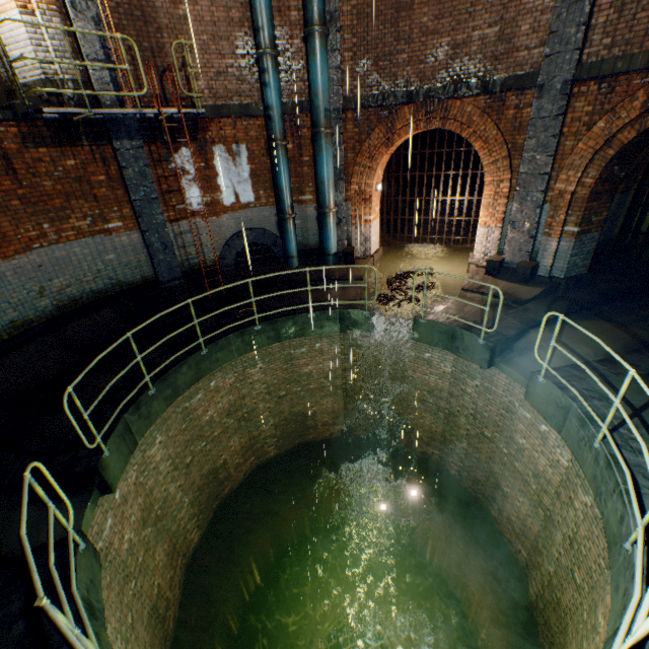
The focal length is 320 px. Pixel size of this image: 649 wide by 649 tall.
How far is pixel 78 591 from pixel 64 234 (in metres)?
7.32

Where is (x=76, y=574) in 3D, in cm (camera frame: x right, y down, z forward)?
(-265, 267, 347)

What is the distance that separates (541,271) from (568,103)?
378 cm

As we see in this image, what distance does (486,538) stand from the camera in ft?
29.4

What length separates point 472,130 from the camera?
8562 millimetres

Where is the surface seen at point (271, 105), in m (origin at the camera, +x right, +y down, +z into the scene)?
(-1.43, -5.86, 8.70)

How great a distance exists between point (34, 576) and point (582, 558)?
281 inches

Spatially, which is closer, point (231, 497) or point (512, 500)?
point (512, 500)

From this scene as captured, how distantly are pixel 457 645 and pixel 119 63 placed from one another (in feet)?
62.2

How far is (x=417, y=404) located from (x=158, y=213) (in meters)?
9.04

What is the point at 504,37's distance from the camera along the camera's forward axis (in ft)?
24.5

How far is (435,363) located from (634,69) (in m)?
7.00

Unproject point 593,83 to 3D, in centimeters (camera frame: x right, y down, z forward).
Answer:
(561, -502, 676)

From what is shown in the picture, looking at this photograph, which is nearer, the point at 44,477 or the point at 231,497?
the point at 44,477

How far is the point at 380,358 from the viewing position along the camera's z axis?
9406 millimetres

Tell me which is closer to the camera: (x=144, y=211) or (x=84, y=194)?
(x=84, y=194)

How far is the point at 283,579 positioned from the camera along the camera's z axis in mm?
12531

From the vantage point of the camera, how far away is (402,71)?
862cm

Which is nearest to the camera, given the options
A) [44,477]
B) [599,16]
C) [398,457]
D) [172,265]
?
[44,477]

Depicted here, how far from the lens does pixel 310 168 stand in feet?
33.0

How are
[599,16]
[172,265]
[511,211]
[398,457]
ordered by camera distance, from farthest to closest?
[398,457] → [172,265] → [511,211] → [599,16]

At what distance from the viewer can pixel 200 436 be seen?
820 cm

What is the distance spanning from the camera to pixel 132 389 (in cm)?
618
